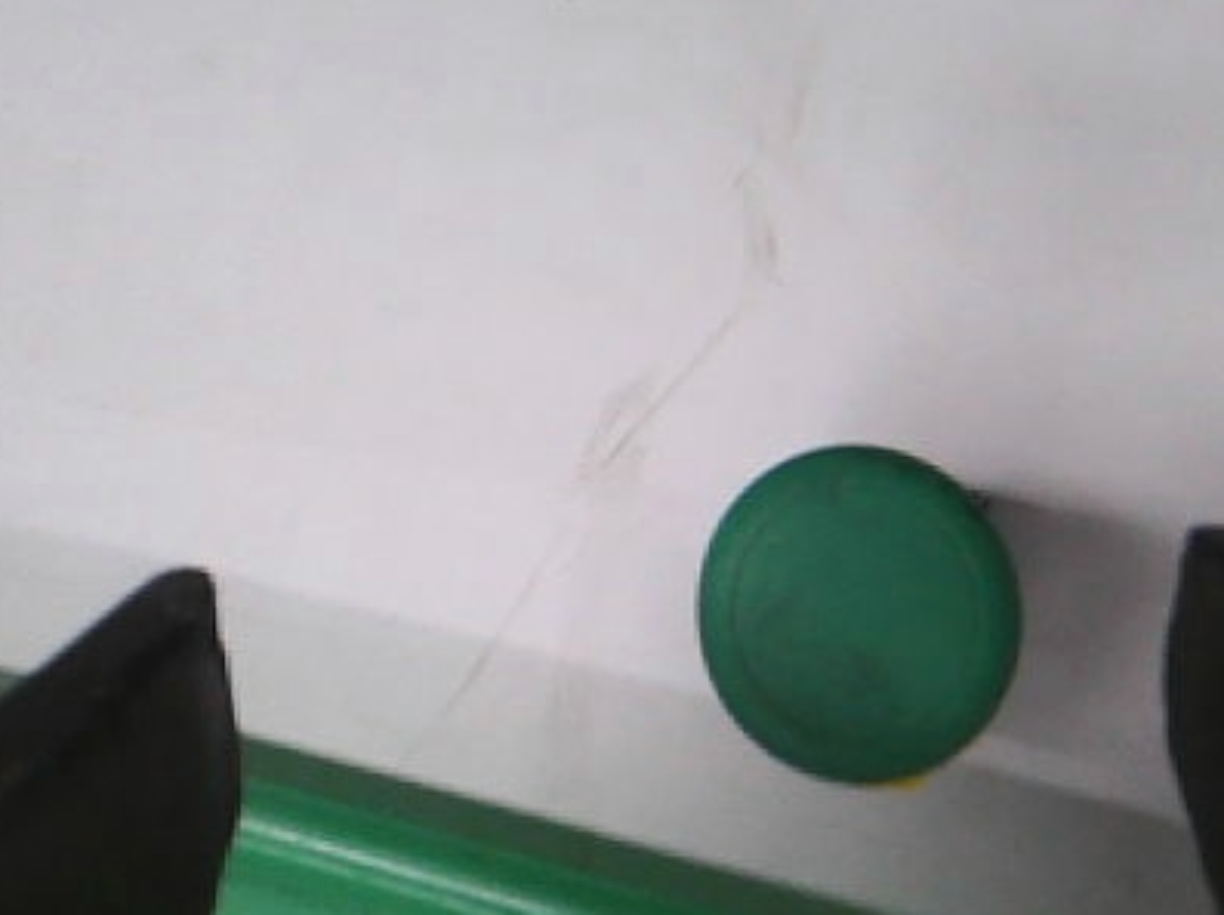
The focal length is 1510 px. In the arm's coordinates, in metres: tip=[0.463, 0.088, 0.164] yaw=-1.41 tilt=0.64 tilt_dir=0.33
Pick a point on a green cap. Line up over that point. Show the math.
Green cap: pixel (864, 611)
Going straight down, the gripper lands at: (790, 667)
Gap right in the picture ≈ 0.009 m
Gap up in the picture ≈ 0.007 m
Picture right, in the arm's axes = (cos(yaw), sin(yaw)) = (cos(-1.41), sin(-1.41)) = (0.160, -0.987)
Picture up, in the arm's axes = (-sin(yaw), cos(yaw)) = (0.987, 0.160)
Move = gap right × picture right + gap up × picture up = 0.009 × (0.160, -0.987) + 0.007 × (0.987, 0.160) = (0.008, -0.008) m
New position = tip + move = (0.463, 0.088) + (0.008, -0.008) = (0.471, 0.080) m
Distance to move = √(0.008² + (-0.008)²) = 0.011 m
Lined up before moving (within 0.02 m)? 0.011 < 0.02, so yes
